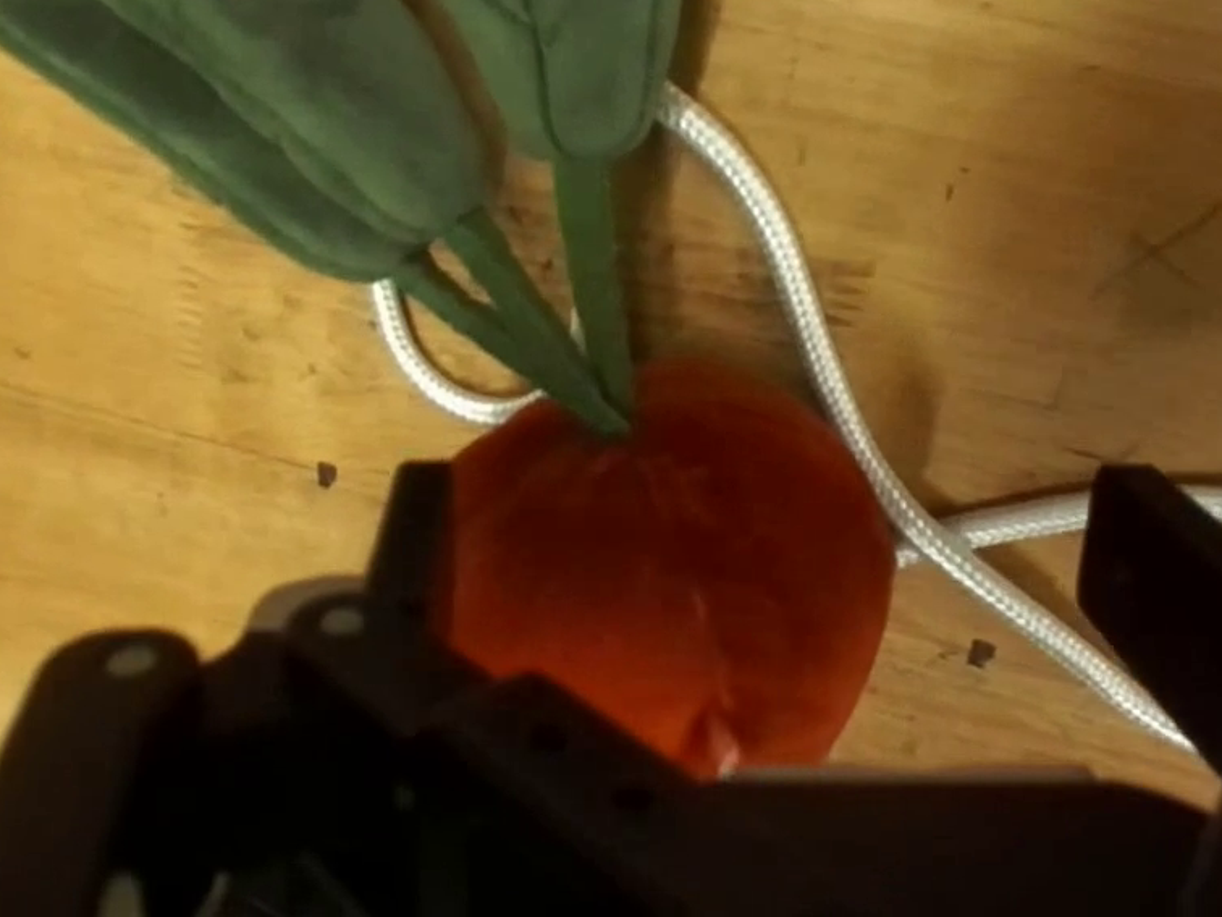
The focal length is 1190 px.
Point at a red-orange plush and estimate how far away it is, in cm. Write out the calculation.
Position in the image: (669, 571)
Edges: (467, 447), (875, 650)
Apparent span = √((875 − 467)² + (650 − 447)²) = 456 px
Physical span ≈ 6.9 cm
Distance = focal length × physical span / apparent span = 1190 × 6.9 / 456 = 18.0 cm
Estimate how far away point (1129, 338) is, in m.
0.201
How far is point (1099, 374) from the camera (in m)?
0.204
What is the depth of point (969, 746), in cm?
24.0
